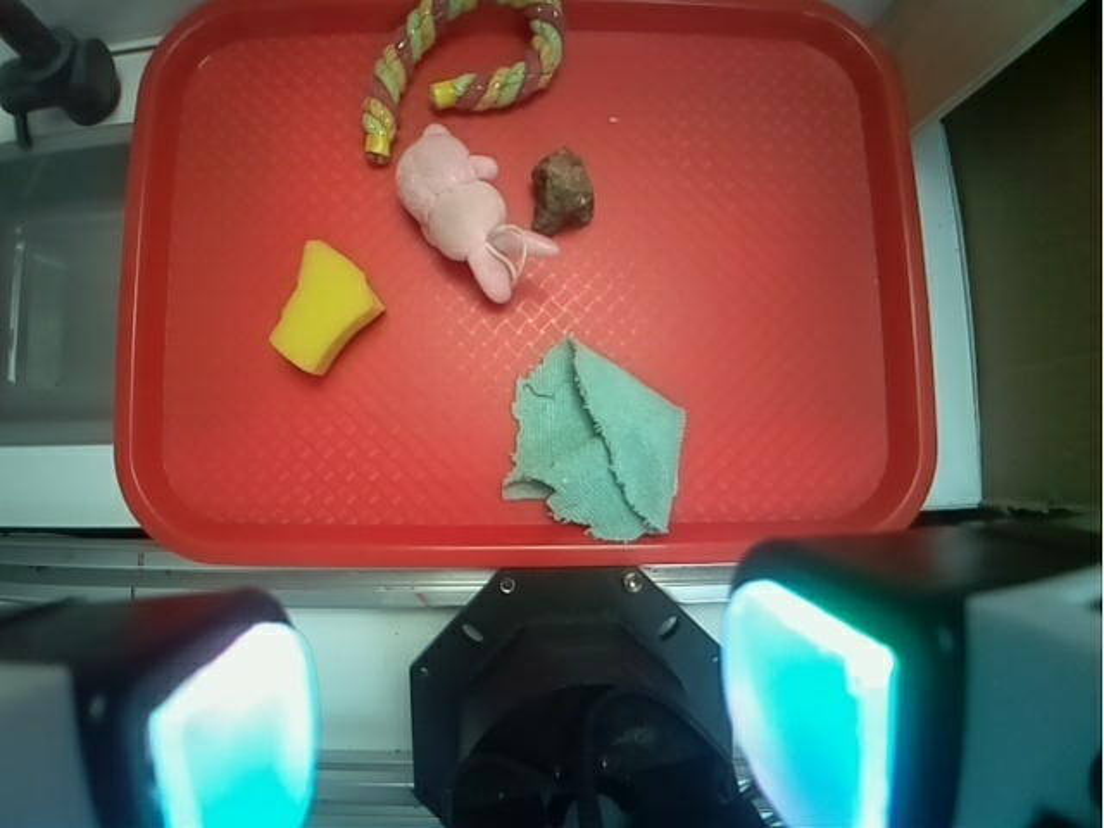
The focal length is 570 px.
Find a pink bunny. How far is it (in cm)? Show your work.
Position in the image: (445, 194)
Edge pixels: (434, 246), (493, 189)
Span in the image = sqrt((493 - 434)**2 + (246 - 189)**2) = 82 px
True span ~ 3.7 cm
Depth = focal length * true span / span in the image = 570 * 3.7 / 82 = 25.7 cm
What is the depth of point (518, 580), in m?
0.264
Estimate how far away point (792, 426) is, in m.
0.286
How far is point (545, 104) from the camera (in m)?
0.294
